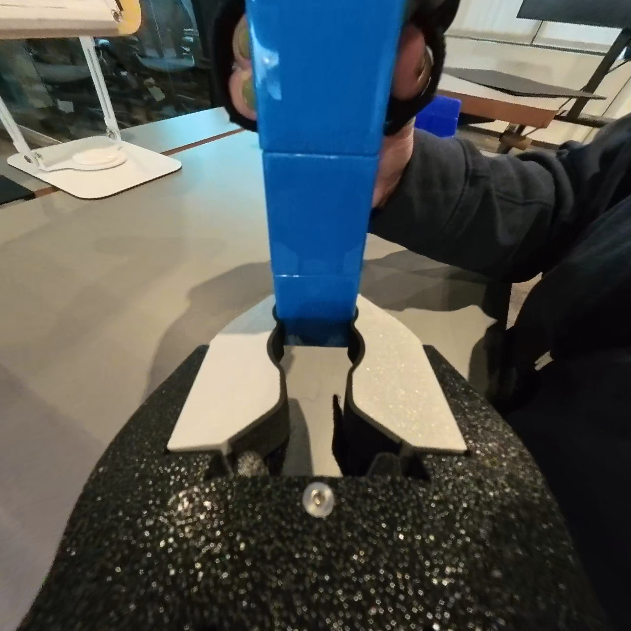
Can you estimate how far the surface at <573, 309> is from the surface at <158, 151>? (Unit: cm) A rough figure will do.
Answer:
63
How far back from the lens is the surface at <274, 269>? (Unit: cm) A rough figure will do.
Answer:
10
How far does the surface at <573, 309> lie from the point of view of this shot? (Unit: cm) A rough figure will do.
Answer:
17
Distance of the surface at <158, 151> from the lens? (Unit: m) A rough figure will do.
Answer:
0.49
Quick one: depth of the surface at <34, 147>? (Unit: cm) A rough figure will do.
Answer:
209
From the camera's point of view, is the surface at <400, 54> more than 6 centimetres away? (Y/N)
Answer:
Y
